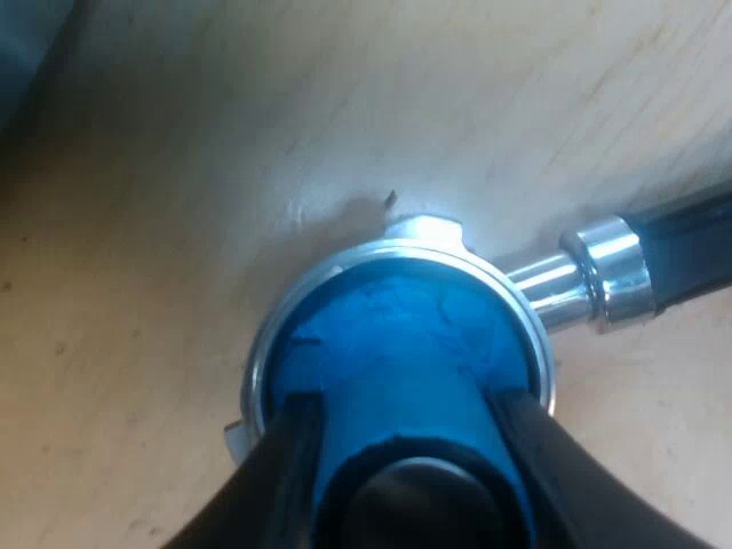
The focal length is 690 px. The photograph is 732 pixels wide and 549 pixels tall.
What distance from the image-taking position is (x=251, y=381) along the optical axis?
12.2 cm

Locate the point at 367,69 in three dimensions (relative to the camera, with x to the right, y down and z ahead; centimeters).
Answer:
(-0.2, -5.0, 15.5)

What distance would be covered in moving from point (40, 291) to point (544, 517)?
0.12 meters

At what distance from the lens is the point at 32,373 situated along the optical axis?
15.5 cm

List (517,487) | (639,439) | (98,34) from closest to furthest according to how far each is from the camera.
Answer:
(517,487) < (98,34) < (639,439)

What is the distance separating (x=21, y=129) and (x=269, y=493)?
0.343 ft

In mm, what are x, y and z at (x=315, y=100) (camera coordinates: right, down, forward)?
(-13, -43, 154)

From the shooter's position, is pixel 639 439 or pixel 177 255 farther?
pixel 639 439

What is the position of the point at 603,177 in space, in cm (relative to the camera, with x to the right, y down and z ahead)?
(5.5, -2.7, 16.7)

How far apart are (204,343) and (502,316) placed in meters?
0.07

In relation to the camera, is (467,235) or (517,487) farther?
(467,235)

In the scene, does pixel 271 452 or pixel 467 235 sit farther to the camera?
pixel 467 235

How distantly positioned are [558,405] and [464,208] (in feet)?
0.18

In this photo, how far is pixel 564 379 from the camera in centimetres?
17.4

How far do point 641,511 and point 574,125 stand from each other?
0.11 metres

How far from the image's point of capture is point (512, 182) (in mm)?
164

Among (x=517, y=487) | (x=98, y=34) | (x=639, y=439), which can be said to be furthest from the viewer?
(x=639, y=439)

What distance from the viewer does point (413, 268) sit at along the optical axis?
122 millimetres

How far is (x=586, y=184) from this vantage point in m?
0.17

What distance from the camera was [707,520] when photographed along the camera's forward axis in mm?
187

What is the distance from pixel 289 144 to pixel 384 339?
0.07 metres

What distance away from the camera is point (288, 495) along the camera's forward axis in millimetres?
91

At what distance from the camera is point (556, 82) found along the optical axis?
0.530 ft
